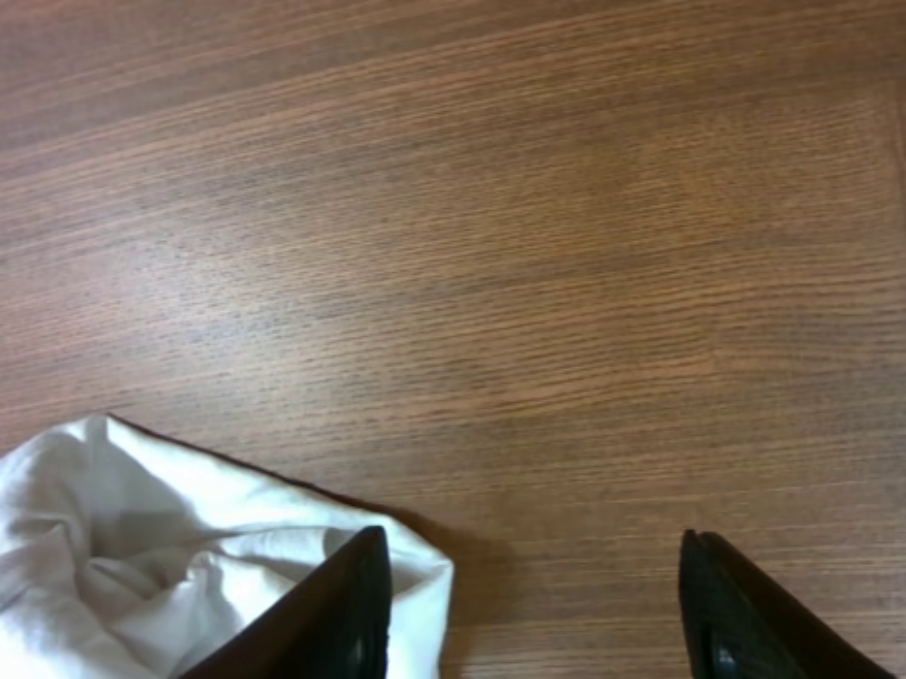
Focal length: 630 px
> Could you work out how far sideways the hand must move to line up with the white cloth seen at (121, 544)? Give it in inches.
7.3 inches left.
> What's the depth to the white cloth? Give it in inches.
10.6 inches.
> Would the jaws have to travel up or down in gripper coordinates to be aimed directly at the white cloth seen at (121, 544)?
Down.
